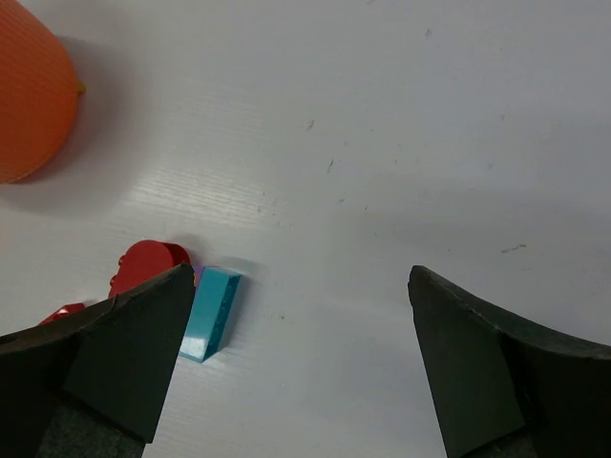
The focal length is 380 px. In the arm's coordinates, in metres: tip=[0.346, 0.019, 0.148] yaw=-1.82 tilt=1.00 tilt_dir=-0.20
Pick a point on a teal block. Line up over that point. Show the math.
Teal block: at (217, 286)
Where the gripper would land: (324, 272)
Offset right in the image ≈ -0.073 m
Offset up in the image ≈ -0.009 m
Image right, in the arm's axes = (cos(yaw), sin(yaw)) = (cos(-1.82), sin(-1.82)) = (-0.247, -0.969)
Image up, in the arm's axes = (-sin(yaw), cos(yaw)) = (0.969, -0.247)
Move = offset right × image right + offset up × image up = -0.073 × (-0.247, -0.969) + (-0.009) × (0.969, -0.247) = (0.009, 0.073) m
Target = tip + move = (0.346, 0.019) + (0.009, 0.073) = (0.355, 0.092) m
Distance to move = √(0.009² + 0.073²) = 0.074 m
Lined up to begin with (within 0.02 m)? 0.074 ≥ 0.02, so no
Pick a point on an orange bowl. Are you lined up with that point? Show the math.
Orange bowl: at (39, 83)
Where the gripper would land: (324, 272)
Offset right in the image ≈ -0.193 m
Offset up in the image ≈ 0.130 m
Image right, in the arm's axes = (cos(yaw), sin(yaw)) = (cos(-1.82), sin(-1.82)) = (-0.247, -0.969)
Image up, in the arm's axes = (-sin(yaw), cos(yaw)) = (0.969, -0.247)
Move = offset right × image right + offset up × image up = -0.193 × (-0.247, -0.969) + 0.130 × (0.969, -0.247) = (0.174, 0.155) m
Target = tip + move = (0.346, 0.019) + (0.174, 0.155) = (0.520, 0.174) m
Distance to move = √(0.174² + 0.155²) = 0.233 m
Lined up (within 0.02 m)? 0.233 ≥ 0.02, so no
